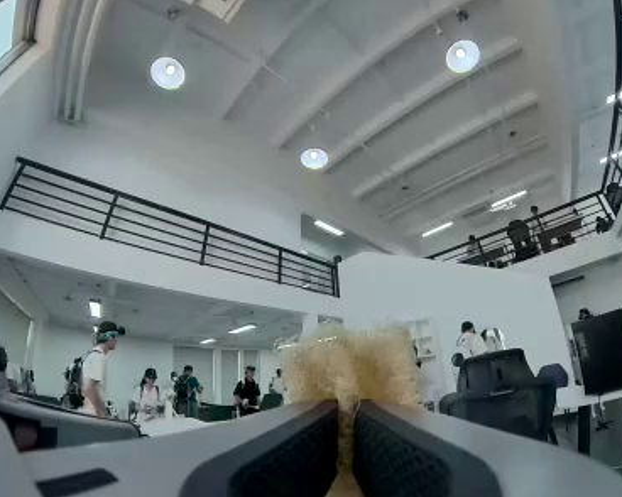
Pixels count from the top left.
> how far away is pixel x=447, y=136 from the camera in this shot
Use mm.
about 4945 mm
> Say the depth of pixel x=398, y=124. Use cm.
about 500.1 cm
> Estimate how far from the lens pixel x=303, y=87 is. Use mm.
about 4456 mm
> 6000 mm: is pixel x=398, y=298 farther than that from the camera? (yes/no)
no
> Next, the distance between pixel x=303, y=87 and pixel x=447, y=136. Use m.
about 3.228 m
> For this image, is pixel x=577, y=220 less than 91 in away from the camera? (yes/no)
no
